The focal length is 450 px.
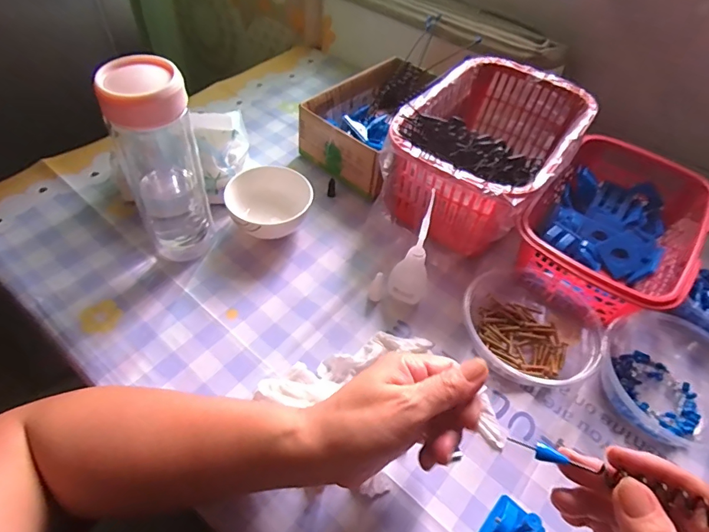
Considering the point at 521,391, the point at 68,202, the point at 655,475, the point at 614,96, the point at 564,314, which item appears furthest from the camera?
the point at 614,96

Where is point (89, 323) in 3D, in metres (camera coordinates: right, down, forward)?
(-0.239, 0.052, 0.390)

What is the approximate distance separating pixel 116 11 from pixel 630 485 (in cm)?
79.0

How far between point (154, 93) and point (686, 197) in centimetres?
52.0

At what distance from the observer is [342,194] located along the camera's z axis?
533 millimetres

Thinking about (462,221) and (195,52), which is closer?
(462,221)

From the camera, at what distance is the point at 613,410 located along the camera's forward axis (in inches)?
15.21

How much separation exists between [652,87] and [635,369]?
18.28 inches

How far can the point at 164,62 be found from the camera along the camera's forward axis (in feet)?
1.12

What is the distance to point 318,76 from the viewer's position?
0.70 metres

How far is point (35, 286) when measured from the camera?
40.8cm

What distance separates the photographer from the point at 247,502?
1.047ft

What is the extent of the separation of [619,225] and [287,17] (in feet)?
1.96

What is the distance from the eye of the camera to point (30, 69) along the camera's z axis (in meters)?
0.57

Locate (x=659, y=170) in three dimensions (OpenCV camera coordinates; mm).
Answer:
(322, -101, 492)

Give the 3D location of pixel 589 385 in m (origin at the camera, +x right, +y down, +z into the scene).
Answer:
(0.205, 0.105, 0.403)

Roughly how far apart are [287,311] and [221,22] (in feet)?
2.17

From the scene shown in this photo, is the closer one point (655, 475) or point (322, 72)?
point (655, 475)

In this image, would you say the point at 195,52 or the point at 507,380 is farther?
the point at 195,52

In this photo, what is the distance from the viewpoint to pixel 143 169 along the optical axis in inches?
15.74

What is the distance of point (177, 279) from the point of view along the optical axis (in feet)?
1.42

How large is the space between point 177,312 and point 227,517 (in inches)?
7.17

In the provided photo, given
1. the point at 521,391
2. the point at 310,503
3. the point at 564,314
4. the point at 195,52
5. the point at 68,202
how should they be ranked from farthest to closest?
the point at 195,52 > the point at 68,202 > the point at 564,314 > the point at 521,391 > the point at 310,503
